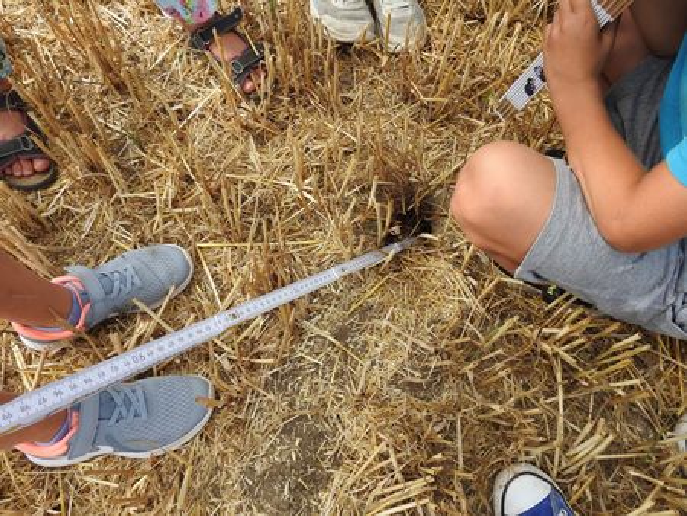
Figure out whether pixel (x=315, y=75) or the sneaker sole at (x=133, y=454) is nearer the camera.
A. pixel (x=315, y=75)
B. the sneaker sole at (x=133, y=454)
B
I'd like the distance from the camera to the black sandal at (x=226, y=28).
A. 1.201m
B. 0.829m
A
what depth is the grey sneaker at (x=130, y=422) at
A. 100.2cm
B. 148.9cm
A
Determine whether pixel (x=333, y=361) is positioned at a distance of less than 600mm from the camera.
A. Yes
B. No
B
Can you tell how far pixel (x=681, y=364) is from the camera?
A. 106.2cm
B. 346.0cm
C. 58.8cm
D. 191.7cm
A
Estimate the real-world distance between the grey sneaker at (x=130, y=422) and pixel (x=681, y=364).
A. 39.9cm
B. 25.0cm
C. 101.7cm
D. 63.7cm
D
